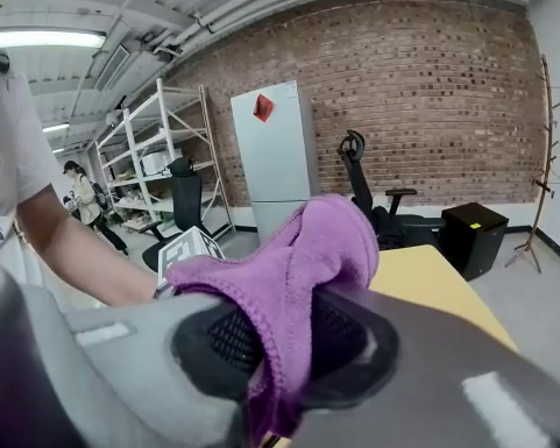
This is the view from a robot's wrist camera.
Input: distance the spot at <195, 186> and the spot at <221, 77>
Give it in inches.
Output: Just about 52.0 in.
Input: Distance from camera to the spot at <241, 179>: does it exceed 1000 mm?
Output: yes
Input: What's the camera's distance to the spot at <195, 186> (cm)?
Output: Its depth is about 125.3 cm.
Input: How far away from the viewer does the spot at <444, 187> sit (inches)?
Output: I'd estimate 47.4 in.
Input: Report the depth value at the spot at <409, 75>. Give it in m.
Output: About 0.907 m.
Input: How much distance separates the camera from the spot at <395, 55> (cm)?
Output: Roughly 86.7 cm from the viewpoint.
